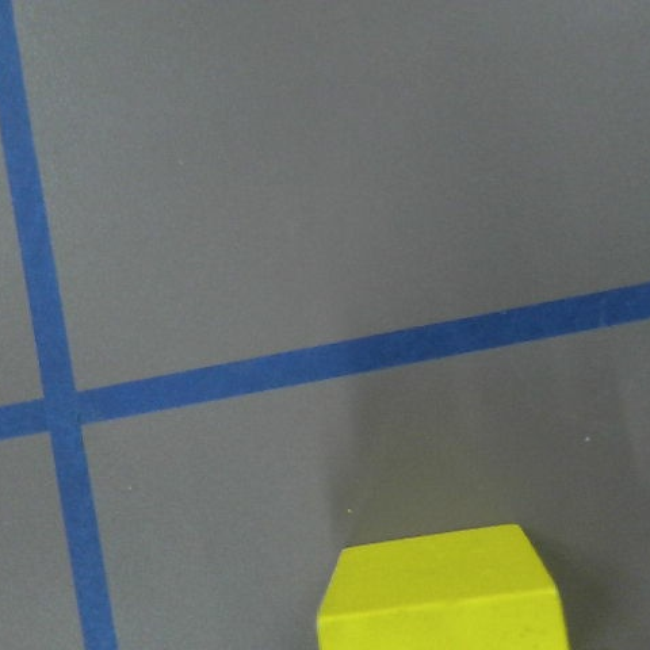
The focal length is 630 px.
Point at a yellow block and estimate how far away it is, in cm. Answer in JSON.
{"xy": [440, 597], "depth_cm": 13.2}
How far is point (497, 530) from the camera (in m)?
0.173
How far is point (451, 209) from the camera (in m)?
0.181
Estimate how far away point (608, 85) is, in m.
0.179
